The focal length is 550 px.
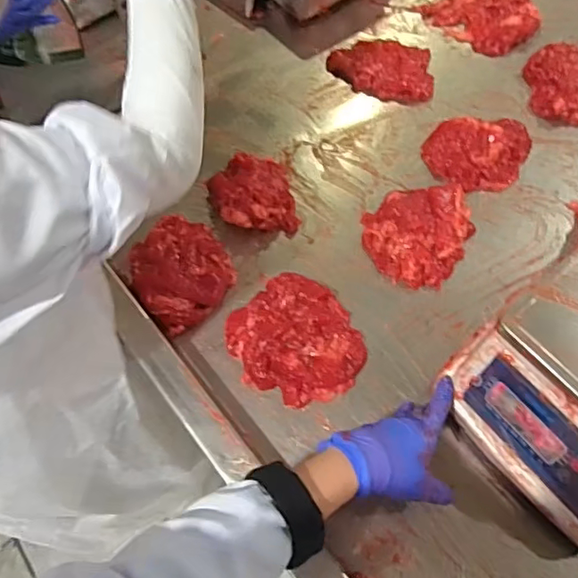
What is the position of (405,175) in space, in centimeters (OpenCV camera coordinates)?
(17.5, -17.1, 80.3)

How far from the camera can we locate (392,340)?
0.684 m

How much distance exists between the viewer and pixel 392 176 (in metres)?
0.805

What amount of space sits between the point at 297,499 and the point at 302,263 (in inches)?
13.87

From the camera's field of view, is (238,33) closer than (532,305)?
No

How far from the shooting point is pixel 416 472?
1.649 feet

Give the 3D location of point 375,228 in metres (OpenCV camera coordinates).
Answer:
(0.119, -0.083, 0.741)

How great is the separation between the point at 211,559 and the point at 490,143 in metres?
0.642

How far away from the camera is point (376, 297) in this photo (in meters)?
0.708

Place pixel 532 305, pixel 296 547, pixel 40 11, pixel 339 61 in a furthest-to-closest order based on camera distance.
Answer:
pixel 339 61 > pixel 40 11 > pixel 532 305 > pixel 296 547

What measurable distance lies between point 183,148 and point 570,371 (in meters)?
0.415

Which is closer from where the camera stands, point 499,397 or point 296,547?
point 296,547

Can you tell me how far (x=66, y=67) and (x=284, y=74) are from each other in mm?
359

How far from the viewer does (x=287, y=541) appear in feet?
1.430

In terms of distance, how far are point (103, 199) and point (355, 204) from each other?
0.409 metres

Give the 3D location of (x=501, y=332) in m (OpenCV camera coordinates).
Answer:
(0.211, 0.042, 0.534)

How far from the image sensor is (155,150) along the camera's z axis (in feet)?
1.643

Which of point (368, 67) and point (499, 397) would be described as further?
point (368, 67)

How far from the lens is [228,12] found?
3.318ft

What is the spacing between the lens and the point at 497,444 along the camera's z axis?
571mm

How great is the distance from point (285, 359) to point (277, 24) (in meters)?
0.651

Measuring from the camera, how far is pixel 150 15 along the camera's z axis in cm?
49.8

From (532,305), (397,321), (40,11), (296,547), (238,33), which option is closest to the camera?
(296,547)
